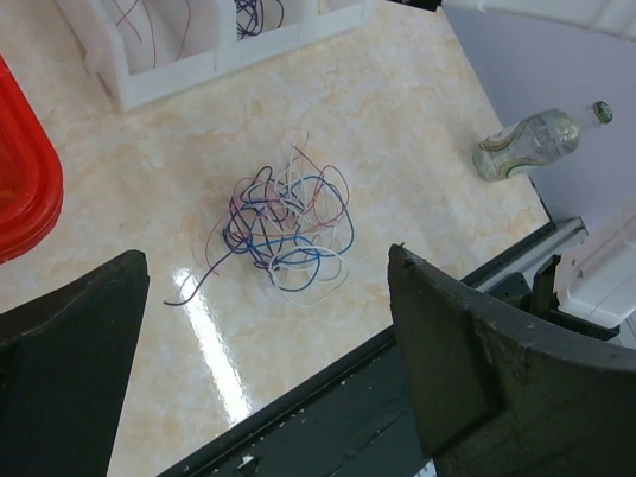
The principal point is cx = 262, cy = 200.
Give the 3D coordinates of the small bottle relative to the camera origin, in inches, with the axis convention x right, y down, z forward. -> (13.9, -3.1, 22.6)
